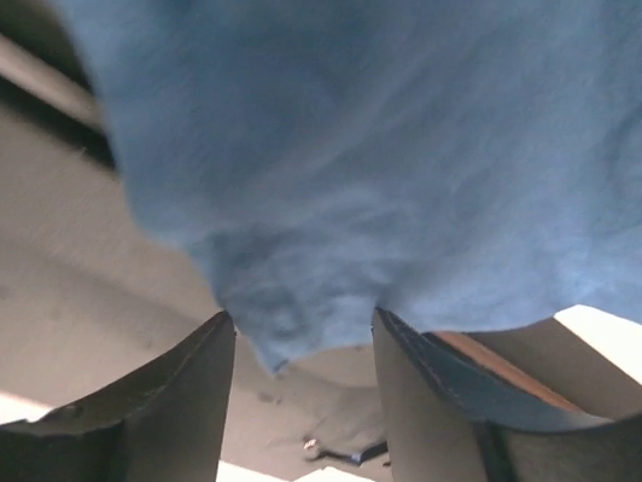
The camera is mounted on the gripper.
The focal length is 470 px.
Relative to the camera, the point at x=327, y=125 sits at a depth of 3.9 in.
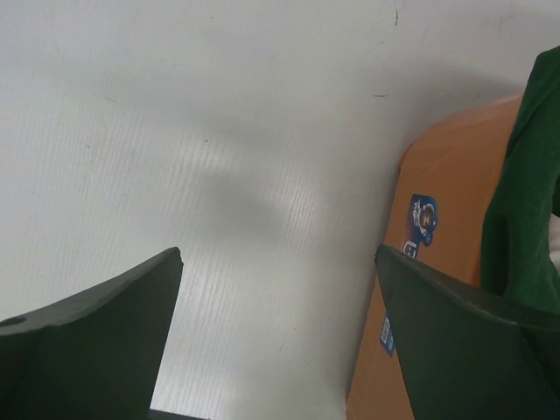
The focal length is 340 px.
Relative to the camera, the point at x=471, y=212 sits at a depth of 7.1 in.
